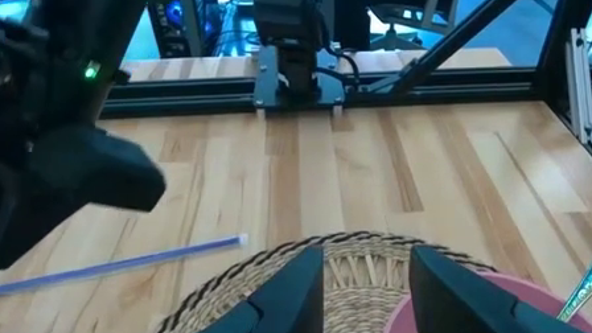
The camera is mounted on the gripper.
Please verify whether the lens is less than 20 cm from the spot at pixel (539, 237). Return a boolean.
False
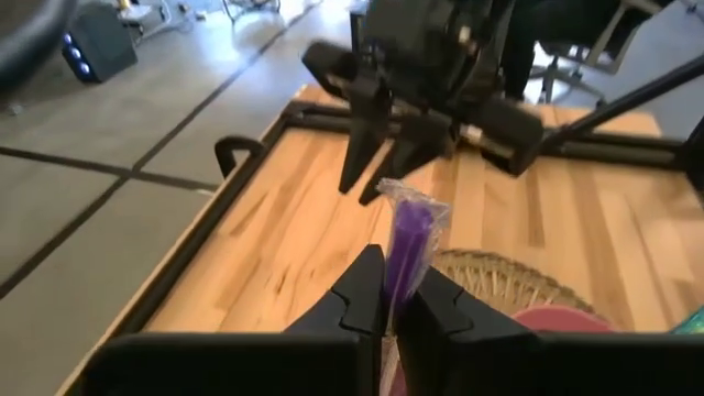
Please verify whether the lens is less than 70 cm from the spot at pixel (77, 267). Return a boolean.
False
